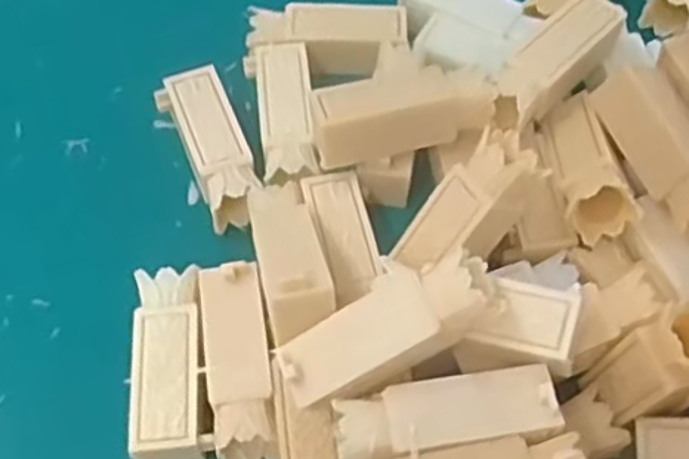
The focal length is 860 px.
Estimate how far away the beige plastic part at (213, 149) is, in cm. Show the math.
Edges: (178, 73), (248, 223)
Real size ≈ 6.0 cm
Size in the image = √((248 - 178)² + (223 - 73)²) = 166 px
Distance from the camera = focal length · real size / size in the image = 860 · 6.0 / 166 = 31.1 cm
